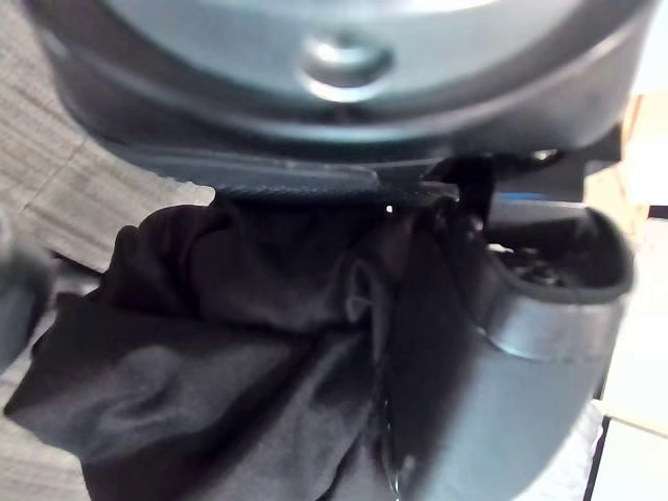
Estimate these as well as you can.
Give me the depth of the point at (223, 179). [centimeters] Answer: 6.9 cm
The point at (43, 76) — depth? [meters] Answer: 0.498 m
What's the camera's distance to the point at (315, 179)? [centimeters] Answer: 6.4 cm
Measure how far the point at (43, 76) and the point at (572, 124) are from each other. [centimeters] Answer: 76.0 cm
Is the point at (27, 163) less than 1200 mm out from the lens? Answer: yes
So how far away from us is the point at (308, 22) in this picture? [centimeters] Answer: 4.0 cm
